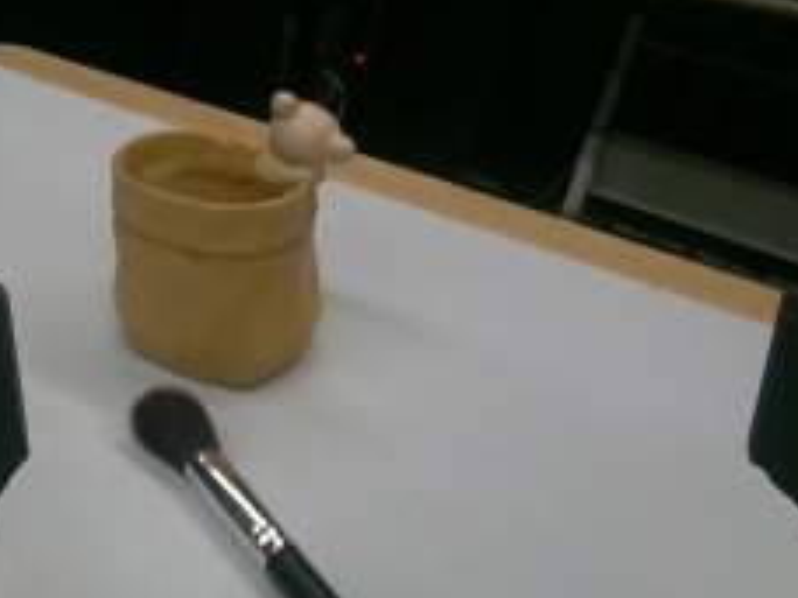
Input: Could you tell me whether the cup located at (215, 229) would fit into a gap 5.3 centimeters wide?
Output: No.
